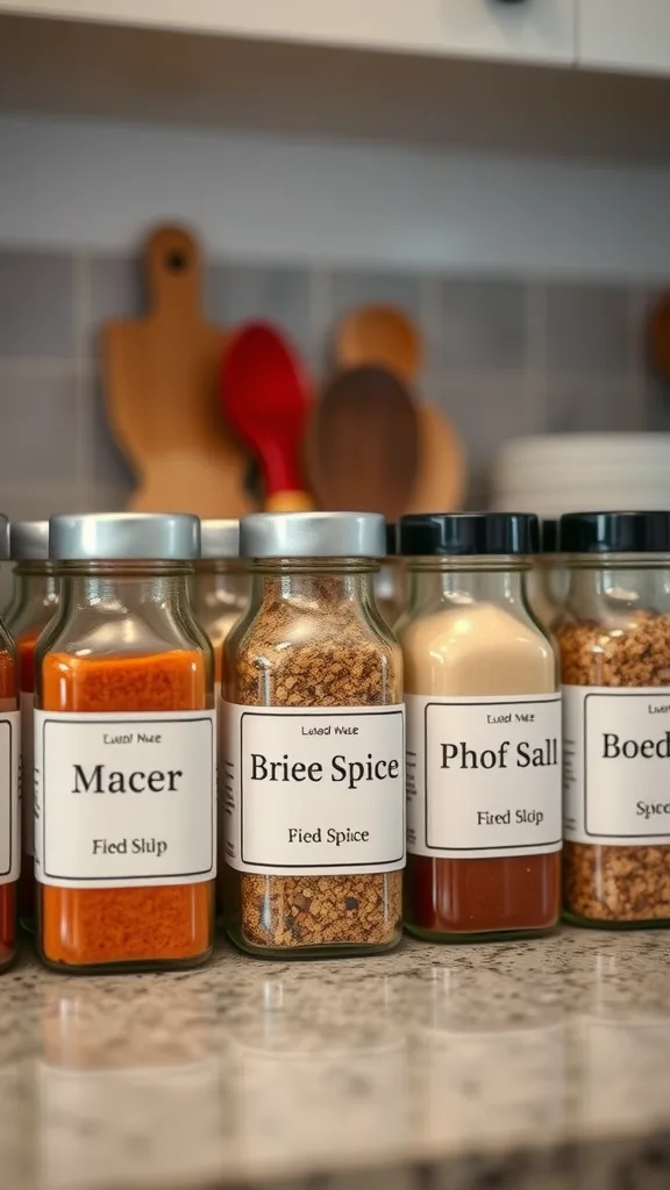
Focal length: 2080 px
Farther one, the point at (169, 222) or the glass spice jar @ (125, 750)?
the point at (169, 222)
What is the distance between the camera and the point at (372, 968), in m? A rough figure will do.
0.53 m
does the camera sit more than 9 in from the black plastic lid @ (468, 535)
yes
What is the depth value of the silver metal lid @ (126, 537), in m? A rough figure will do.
0.52 m
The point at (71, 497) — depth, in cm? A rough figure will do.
76 cm
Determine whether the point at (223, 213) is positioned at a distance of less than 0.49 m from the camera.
no
